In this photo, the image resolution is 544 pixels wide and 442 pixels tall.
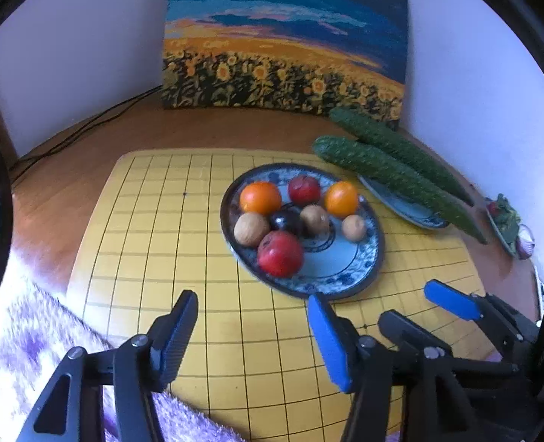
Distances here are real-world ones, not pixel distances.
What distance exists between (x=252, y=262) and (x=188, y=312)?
0.223ft

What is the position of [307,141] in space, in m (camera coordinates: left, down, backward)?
(-0.052, -0.114, -0.318)

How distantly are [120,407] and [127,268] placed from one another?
0.430 feet

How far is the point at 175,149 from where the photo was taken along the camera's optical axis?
25.0 cm

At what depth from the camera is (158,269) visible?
15.4 centimetres

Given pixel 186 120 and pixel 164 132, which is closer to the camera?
pixel 164 132

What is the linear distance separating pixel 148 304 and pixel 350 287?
5.76 inches

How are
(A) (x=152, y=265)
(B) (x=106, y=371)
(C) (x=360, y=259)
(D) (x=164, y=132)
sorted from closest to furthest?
(B) (x=106, y=371) → (A) (x=152, y=265) → (C) (x=360, y=259) → (D) (x=164, y=132)

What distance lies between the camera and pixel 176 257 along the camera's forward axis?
0.536 ft

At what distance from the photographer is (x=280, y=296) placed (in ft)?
0.53

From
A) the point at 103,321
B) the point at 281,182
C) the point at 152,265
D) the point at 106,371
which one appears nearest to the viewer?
the point at 106,371

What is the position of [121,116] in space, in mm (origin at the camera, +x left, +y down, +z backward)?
(251, -185, -305)

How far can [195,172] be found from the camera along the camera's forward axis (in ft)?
0.75

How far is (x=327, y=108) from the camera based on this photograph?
39.5cm

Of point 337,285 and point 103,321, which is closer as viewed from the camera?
point 103,321

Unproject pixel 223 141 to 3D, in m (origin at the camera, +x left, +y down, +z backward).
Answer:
(0.061, -0.102, -0.281)

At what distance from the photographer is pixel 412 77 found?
406 millimetres

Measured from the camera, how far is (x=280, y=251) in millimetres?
141

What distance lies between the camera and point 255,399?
0.11 metres

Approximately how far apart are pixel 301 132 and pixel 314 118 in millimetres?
78

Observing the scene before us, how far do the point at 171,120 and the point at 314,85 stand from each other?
0.26 metres

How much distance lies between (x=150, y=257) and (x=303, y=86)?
14.67 inches

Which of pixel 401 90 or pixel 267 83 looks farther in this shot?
pixel 401 90
